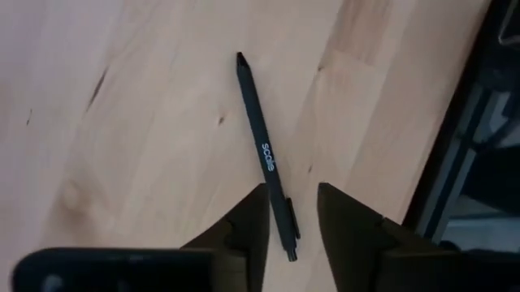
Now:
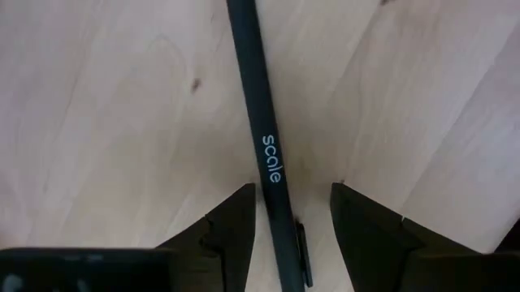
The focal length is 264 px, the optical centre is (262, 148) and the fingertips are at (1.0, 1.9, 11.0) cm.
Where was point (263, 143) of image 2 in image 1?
[262, 148]
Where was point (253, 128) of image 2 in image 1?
[255, 140]
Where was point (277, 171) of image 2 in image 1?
[271, 164]
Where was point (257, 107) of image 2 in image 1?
[258, 129]
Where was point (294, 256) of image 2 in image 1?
[287, 220]
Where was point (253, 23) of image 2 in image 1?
[252, 86]
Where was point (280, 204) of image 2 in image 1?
[275, 184]
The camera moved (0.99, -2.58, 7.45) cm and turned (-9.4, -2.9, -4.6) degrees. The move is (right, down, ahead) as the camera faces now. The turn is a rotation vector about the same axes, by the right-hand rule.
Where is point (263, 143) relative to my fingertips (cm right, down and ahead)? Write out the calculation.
Same point in image 1: (262, 148)
Lens distortion: small
Corrected for the turn = (262, 148) rotated by (9.4, 2.9, 4.6) degrees = (277, 105)
Disparity in y = 105 - 143 = -38 px
Pixels from centre = 105 - 148 = -43 px
Depth = (focal length * move down - pixels from centre * move ahead) / disparity = (264 * (-2.58) - (-43) * 7.45) / (-38) = (-681.12 - (-320.35)) / (-38) = -360.77 / (-38) = 9.5 cm
Right of the camera = (x - centre x) * depth / focal length = (263 - 262) * 9.5 / 264 = 0.0 cm
Down from the camera = (y - centre y) * depth / focal length = (143 - 148) * 9.5 / 264 = -0.2 cm
From the fingertips = (right, down, depth) - fingertips = (0.0, -0.2, 9.5) - (1.0, 1.9, 11.0) = (-1.0, -2.1, -1.5) cm
Is that point where the fingertips would close? no
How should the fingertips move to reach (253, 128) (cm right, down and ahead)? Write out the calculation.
Same point in image 1: (255, 140)
Lens distortion: small
Corrected for the turn = (255, 140) rotated by (9.4, 2.9, 4.6) degrees = (271, 96)
Disparity in y = 96 - 128 = -32 px
Pixels from centre = 96 - 148 = -52 px
Depth = (focal length * move down - pixels from centre * move ahead) / disparity = (264 * (-2.58) - (-52) * 7.45) / (-32) = (-681.12 - (-387.4)) / (-32) = -293.72 / (-32) = 9.2 cm
Right of the camera = (x - centre x) * depth / focal length = (253 - 262) * 9.2 / 264 = -0.3 cm
Down from the camera = (y - centre y) * depth / focal length = (128 - 148) * 9.2 / 264 = -0.7 cm
From the fingertips = (right, down, depth) - fingertips = (-0.3, -0.7, 9.2) - (1.0, 1.9, 11.0) = (-1.3, -2.6, -1.8) cm
Is that point where the fingertips would close? no
